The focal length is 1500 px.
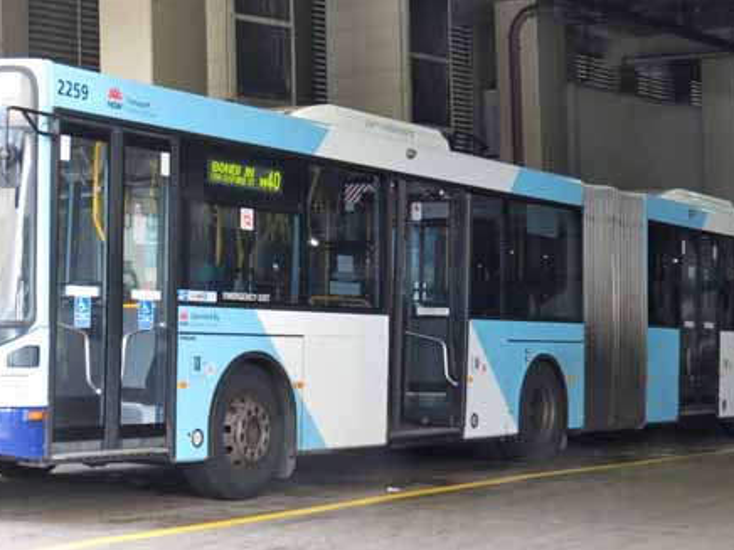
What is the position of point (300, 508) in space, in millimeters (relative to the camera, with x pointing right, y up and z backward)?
(-495, -1740, -11175)

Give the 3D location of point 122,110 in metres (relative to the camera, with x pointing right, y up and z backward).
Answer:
(-1.69, 1.14, -10.30)

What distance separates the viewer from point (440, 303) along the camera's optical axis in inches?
563

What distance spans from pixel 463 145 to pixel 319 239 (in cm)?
1452

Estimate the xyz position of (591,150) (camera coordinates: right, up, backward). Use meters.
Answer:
(4.76, 2.64, -32.14)

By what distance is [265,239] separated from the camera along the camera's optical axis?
11.7 meters

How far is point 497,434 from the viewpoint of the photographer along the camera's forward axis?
15.2m

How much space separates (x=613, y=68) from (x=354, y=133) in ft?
73.8

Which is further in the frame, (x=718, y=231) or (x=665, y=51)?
(x=665, y=51)

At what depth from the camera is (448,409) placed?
14.4 m

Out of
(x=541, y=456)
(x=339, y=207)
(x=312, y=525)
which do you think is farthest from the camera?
(x=541, y=456)

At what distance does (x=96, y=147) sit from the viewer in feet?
33.4

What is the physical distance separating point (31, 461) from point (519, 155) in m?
18.7

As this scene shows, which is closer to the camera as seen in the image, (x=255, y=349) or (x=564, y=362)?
(x=255, y=349)

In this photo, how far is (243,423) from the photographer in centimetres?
1141

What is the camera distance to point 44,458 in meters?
9.62

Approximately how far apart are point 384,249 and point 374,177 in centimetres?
64

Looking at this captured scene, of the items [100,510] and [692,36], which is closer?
[100,510]

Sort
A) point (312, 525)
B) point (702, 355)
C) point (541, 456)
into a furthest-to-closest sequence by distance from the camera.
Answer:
point (702, 355) → point (541, 456) → point (312, 525)

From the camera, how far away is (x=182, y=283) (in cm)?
1078

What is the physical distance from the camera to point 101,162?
10204mm

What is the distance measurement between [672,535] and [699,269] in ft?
33.8

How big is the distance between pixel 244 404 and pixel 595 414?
22.6ft
